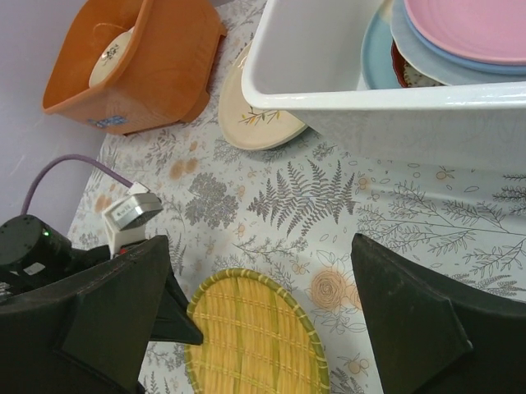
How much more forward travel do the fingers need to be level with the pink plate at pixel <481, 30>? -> 0.159 meters.
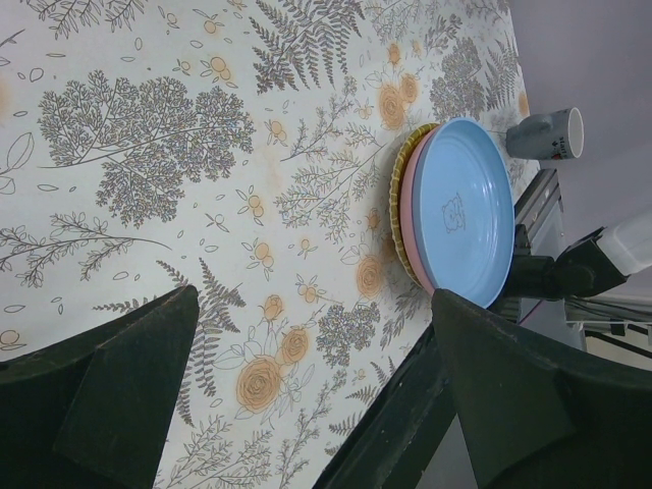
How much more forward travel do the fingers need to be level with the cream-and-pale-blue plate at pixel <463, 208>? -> 0.235 meters.
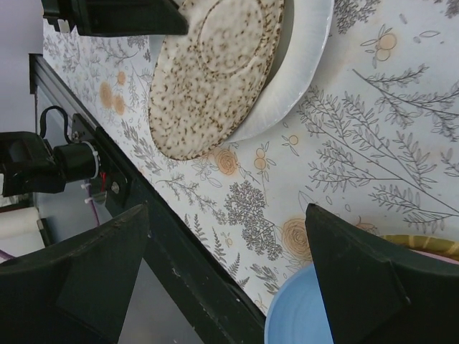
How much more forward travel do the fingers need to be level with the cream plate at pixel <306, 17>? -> 0.109 meters.
